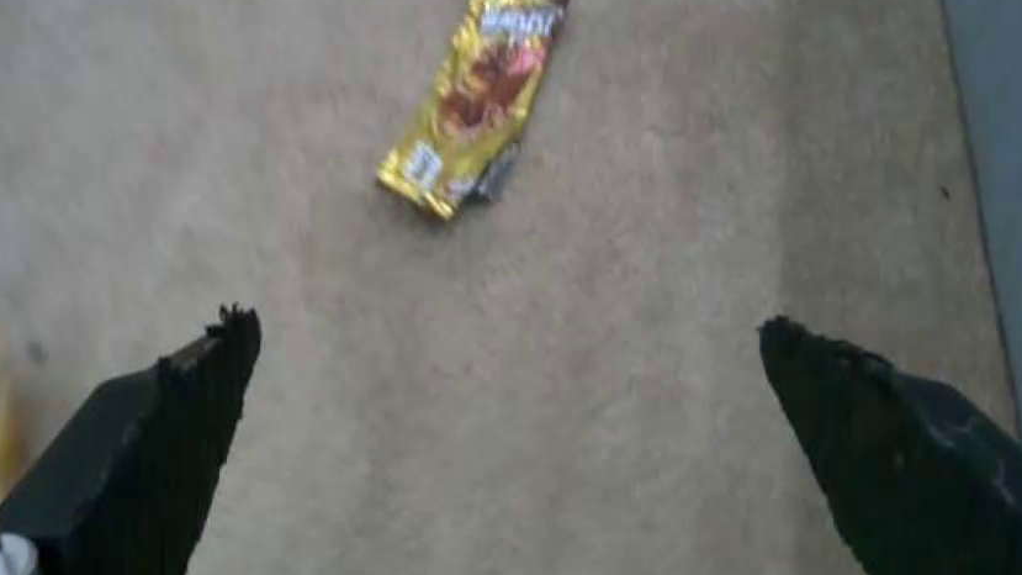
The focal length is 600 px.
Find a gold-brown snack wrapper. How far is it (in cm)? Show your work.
Location: (476, 89)
Endpoints: (440, 70), (529, 115)
Size in the image = sqrt((529 - 440)^2 + (115 - 70)^2) = 100 px
True size ≈ 7.3 cm
Depth = focal length * true size / size in the image = 600 * 7.3 / 100 = 43.8 cm
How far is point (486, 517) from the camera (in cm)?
32.1
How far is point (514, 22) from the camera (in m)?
0.466
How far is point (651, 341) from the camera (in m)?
0.362
